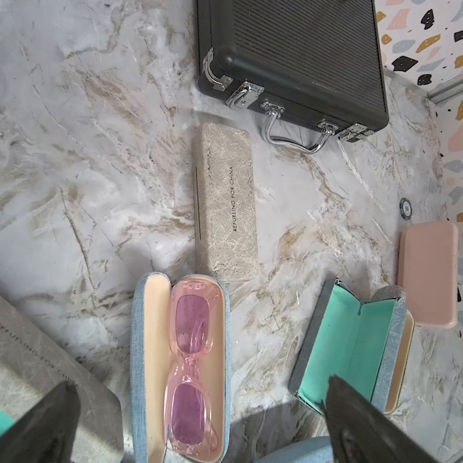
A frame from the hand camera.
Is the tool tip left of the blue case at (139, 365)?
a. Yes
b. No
b
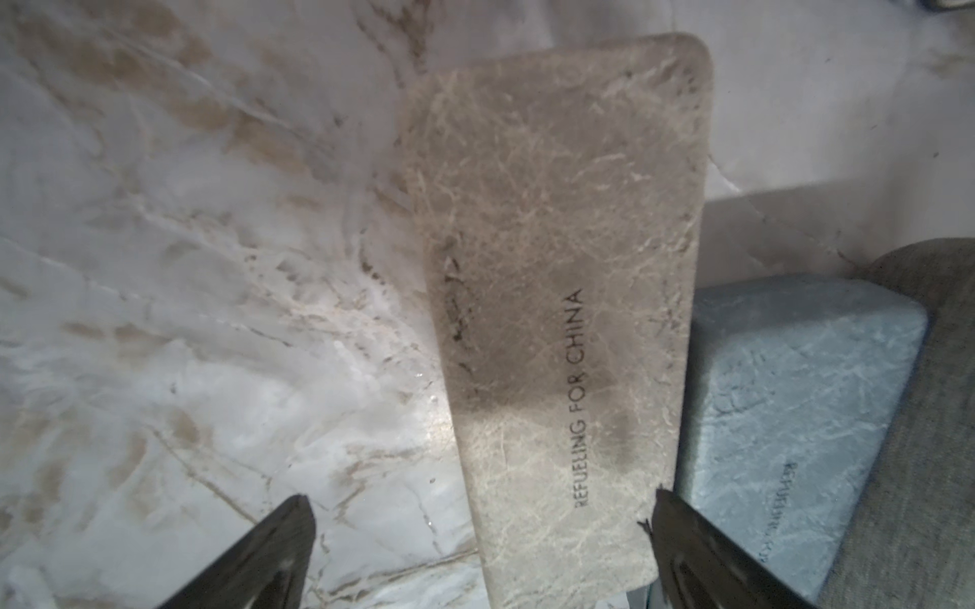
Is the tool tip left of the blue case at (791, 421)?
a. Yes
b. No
a
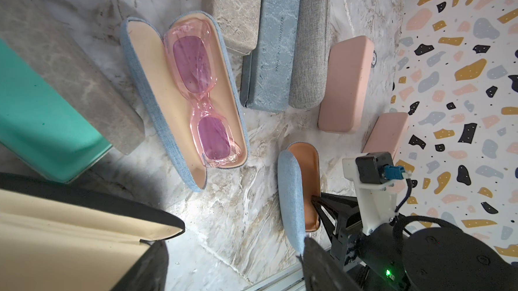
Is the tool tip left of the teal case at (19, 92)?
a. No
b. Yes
a
